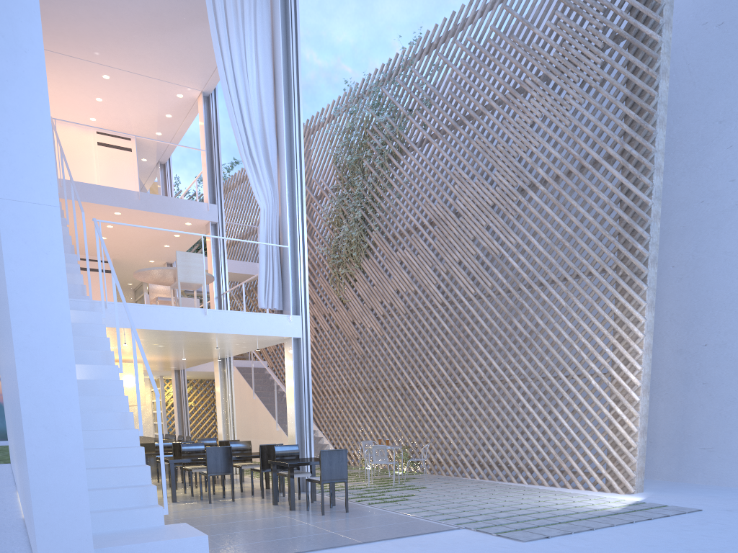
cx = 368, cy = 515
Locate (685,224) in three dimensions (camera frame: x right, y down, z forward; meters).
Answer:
(2.61, -2.40, 4.90)

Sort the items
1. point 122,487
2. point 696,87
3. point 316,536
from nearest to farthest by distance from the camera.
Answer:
point 122,487, point 316,536, point 696,87

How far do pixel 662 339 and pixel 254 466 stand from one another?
3.70 meters

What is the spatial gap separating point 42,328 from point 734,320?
4842 millimetres

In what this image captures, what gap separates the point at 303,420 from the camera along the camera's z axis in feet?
15.6

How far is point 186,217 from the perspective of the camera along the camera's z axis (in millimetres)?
5828

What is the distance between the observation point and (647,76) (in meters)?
4.07

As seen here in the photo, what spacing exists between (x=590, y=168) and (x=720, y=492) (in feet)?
8.57

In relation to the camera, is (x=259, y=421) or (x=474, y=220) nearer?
(x=474, y=220)

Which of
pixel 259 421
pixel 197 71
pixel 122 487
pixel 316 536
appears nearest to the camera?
pixel 122 487

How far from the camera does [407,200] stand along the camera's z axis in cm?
594

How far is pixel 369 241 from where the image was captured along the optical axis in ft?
21.2

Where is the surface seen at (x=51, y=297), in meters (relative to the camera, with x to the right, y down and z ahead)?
(-1.14, -0.78, 2.13)

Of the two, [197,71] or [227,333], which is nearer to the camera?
[227,333]

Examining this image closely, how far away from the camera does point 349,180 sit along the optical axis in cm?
653

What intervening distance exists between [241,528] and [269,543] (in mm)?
470

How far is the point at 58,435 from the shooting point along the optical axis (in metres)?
2.20

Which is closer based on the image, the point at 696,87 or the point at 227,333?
the point at 227,333

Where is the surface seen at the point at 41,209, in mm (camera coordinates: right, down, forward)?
(-1146, -1068, 2075)

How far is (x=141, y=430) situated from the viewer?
10.5 ft

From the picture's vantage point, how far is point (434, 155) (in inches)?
220

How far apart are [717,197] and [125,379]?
5432 millimetres

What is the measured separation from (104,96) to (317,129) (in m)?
2.42
